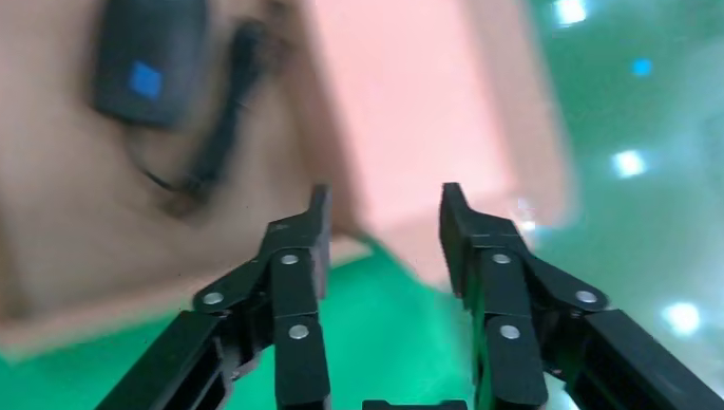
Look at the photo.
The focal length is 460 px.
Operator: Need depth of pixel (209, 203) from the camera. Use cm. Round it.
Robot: ~27 centimeters.
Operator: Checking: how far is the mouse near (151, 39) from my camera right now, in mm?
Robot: ~239 millimeters.
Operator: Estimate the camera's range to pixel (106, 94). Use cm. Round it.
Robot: ~24 centimeters.
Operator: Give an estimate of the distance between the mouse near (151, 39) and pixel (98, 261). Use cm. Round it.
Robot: ~12 centimeters.
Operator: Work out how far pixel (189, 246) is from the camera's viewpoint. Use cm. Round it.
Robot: ~27 centimeters.
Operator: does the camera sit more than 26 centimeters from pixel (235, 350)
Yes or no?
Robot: No.
